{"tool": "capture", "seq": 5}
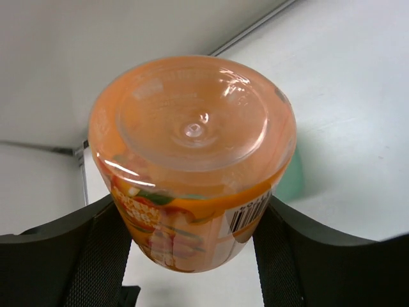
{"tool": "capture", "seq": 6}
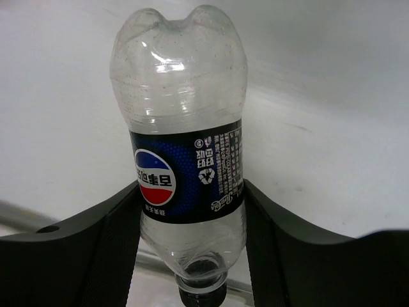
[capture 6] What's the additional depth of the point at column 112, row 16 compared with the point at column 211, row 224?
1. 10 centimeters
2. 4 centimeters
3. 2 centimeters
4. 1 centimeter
1. 10 centimeters

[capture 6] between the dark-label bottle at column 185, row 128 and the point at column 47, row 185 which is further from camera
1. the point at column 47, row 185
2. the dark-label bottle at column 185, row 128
1. the point at column 47, row 185

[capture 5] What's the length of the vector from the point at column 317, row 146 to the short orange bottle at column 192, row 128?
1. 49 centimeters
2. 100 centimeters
1. 49 centimeters

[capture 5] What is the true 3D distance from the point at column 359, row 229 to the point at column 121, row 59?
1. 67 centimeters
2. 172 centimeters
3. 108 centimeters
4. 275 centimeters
1. 67 centimeters

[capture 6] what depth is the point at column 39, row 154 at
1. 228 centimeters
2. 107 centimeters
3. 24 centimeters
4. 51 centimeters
3. 24 centimeters

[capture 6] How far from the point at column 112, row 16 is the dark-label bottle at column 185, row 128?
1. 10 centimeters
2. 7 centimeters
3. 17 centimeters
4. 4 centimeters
3. 17 centimeters

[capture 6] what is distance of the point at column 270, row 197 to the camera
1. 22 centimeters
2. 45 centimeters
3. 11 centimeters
1. 22 centimeters

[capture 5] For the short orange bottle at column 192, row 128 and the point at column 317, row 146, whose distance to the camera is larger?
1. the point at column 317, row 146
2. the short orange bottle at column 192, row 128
1. the point at column 317, row 146

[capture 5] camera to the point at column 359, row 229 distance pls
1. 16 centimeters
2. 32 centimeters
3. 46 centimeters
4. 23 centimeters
3. 46 centimeters

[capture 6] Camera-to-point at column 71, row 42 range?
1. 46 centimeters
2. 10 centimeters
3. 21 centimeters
3. 21 centimeters

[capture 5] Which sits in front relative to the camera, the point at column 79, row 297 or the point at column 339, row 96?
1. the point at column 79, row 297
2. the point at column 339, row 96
1. the point at column 79, row 297

